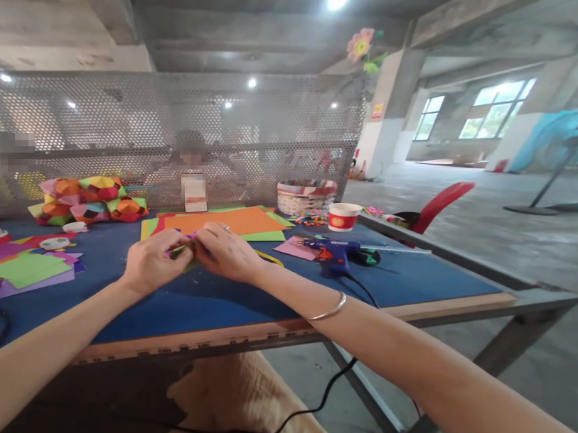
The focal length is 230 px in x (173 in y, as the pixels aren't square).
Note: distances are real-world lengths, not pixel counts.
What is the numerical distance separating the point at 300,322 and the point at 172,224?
44.5 cm

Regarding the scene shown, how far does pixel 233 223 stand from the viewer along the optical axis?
0.593 m

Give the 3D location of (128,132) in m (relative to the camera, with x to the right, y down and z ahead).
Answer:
(-4.243, -3.051, 5.307)

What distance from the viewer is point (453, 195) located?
133.3 centimetres

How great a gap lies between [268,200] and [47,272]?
2.314 feet

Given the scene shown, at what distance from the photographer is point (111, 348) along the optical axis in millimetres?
201

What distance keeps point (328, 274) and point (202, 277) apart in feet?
0.693

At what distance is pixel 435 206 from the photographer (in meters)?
1.346

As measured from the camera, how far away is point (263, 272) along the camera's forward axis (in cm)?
30.2

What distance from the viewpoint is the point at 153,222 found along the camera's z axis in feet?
1.866

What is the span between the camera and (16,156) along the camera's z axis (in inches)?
31.13

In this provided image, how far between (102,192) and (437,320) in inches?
29.79

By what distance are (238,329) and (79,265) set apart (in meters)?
0.347

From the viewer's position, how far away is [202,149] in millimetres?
1228

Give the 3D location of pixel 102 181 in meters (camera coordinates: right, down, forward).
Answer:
(-0.488, -0.130, 0.501)

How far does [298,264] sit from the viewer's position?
0.429 metres

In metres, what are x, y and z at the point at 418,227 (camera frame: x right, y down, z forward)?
(0.614, 0.076, 1.333)
